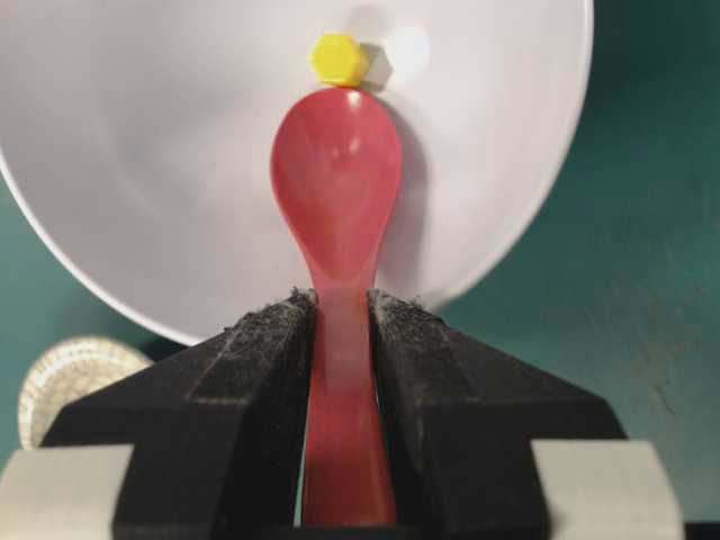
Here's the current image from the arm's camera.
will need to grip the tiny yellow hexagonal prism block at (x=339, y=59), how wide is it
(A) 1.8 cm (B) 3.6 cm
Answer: A
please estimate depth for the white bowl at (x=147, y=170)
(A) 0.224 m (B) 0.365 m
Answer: A
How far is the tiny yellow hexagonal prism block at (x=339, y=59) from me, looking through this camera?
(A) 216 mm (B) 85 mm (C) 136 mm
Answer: A
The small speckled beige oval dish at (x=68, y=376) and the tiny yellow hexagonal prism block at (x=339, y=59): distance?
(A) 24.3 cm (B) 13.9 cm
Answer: B
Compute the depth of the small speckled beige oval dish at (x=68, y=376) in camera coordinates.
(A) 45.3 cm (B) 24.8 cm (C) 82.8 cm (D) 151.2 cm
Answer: B
